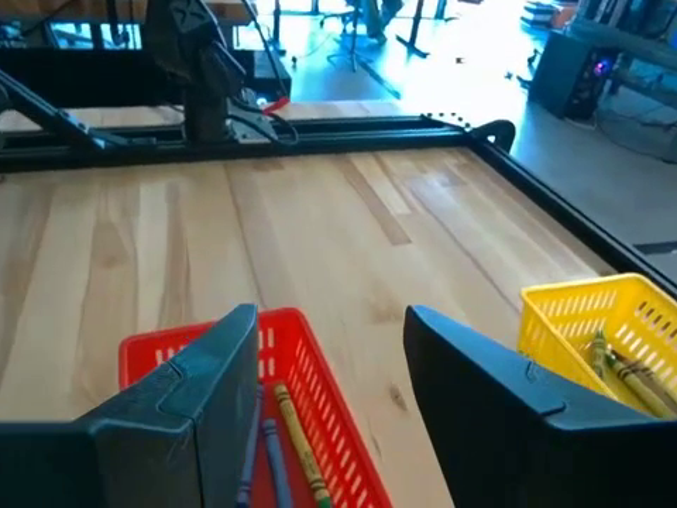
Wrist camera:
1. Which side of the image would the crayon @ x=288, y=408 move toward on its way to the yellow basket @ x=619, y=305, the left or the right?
right
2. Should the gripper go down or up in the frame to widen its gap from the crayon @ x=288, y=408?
up
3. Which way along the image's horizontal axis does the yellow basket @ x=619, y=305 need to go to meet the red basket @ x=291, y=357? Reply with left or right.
left
